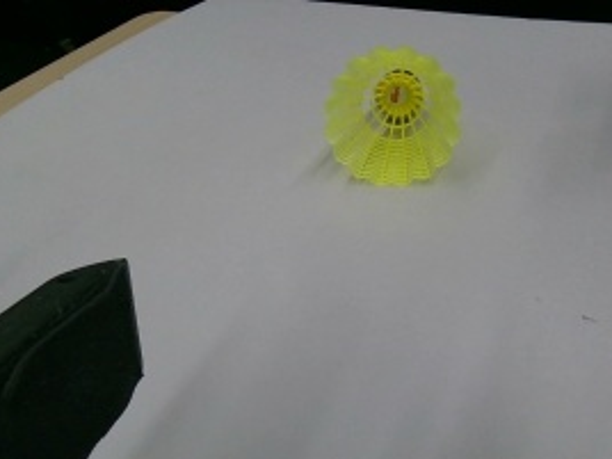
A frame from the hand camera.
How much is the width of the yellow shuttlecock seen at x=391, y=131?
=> 6.3 centimeters.
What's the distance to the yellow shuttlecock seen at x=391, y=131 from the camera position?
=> 24.9 centimeters.
